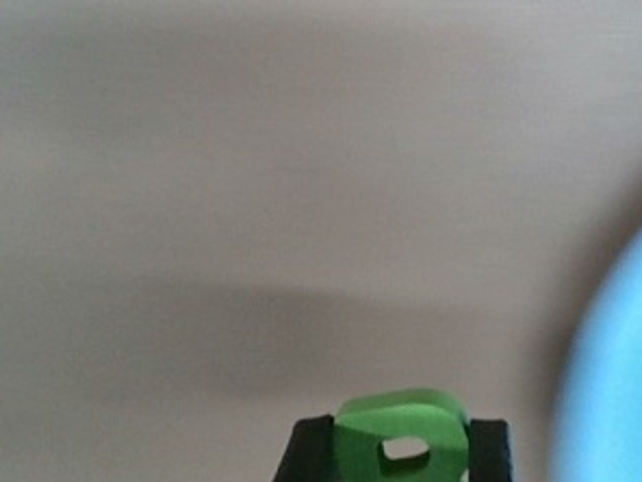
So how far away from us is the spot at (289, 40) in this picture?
Somewhere near 8.8 in.

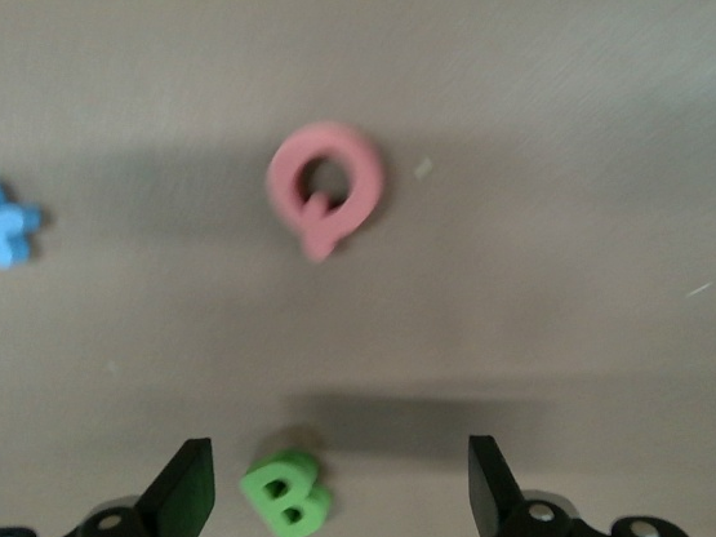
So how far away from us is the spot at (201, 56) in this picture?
Somewhere near 6.0 in.

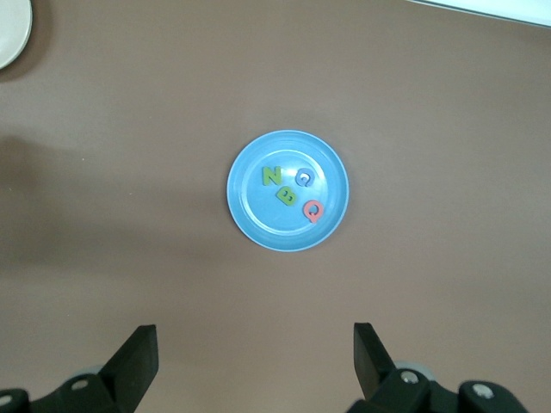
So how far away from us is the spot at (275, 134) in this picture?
Somewhere near 21.2 in.

